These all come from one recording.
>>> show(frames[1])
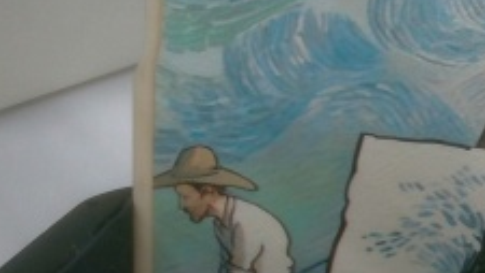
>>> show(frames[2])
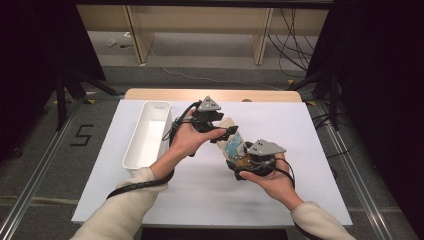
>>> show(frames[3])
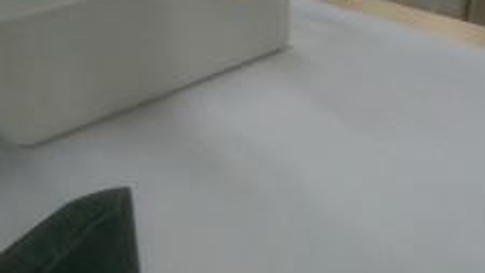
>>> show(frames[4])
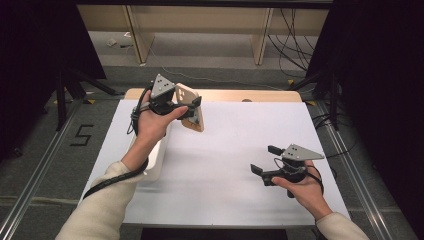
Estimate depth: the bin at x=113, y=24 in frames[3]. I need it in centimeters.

approx. 36 cm

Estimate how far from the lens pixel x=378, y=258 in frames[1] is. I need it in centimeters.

approx. 7 cm

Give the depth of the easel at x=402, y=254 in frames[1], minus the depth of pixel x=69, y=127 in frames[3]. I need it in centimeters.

-31 cm

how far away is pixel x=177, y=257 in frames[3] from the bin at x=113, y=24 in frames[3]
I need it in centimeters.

approx. 19 cm

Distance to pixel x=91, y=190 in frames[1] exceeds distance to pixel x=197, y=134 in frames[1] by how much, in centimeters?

approx. 18 cm

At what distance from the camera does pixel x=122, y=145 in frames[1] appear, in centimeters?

approx. 28 cm

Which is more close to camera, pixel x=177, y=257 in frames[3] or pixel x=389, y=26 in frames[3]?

pixel x=177, y=257 in frames[3]

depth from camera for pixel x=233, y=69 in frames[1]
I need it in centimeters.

approx. 8 cm

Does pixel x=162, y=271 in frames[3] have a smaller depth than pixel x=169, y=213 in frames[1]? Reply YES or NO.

NO

